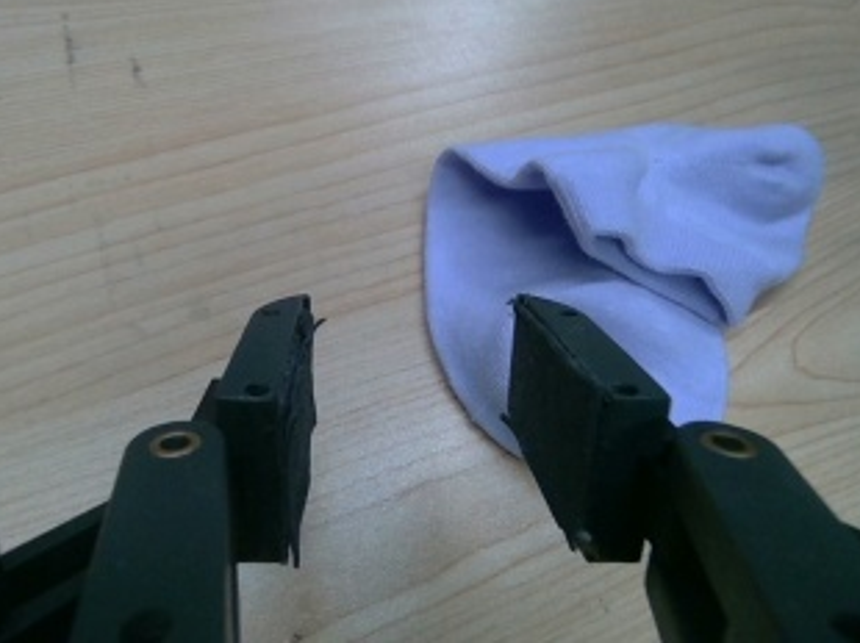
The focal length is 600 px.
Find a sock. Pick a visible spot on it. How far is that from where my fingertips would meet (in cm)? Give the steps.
Where the fingertips would meet: pixel (401, 350), depth ~ 11.4 cm
Sock: pixel (633, 242), depth ~ 14.8 cm
Ahead = object depth - fingertip depth = 14.8 - 11.4 = 3.4 cm
Right of the fingertips ~ 6.0 cm
Down from the fingertips ~ -2.4 cm
Straight-line distance = sqrt(ahead**2 + right**2 + down**2) = sqrt(3.4**2 + 6.0**2 + (-2.4)**2) = 7.3 cm
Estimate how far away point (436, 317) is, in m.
0.157
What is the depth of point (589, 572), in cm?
13.0
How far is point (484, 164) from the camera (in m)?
0.163
